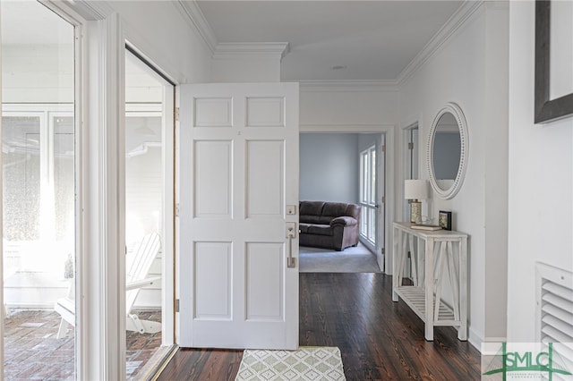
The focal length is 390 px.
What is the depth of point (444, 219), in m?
3.484
